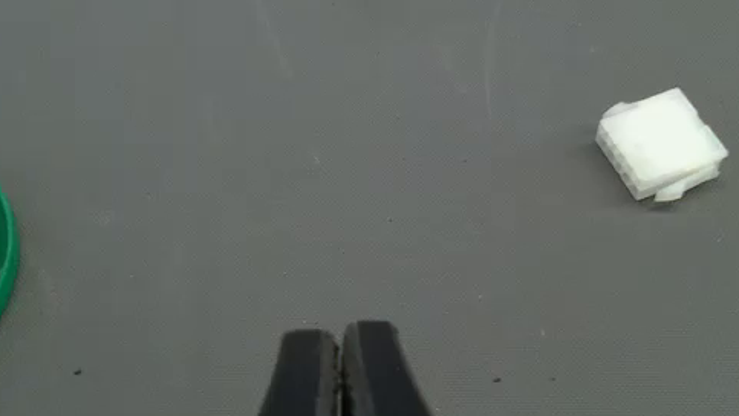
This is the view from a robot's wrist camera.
Operator: Does the small white terminal fit in 10 mm of space side to side?
Robot: No
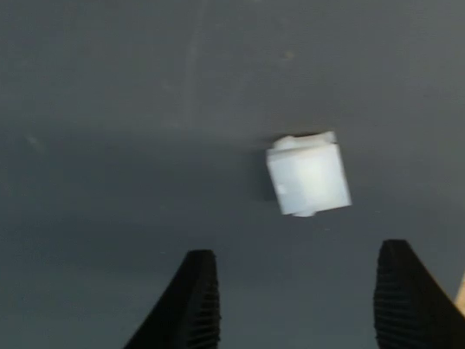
Operator: Does the terminal fit in 48 mm of space side to side?
Robot: Yes
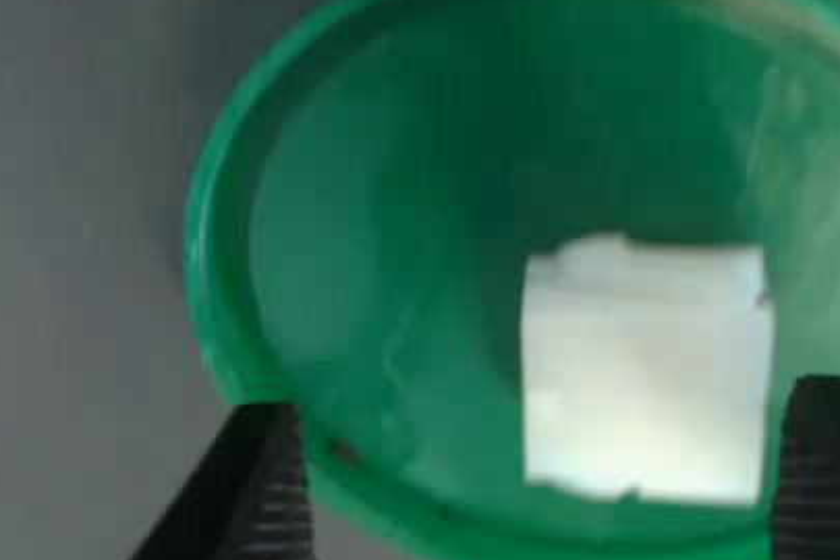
Operator: Does the white terminal fit in 60 mm of space side to side?
Robot: Yes
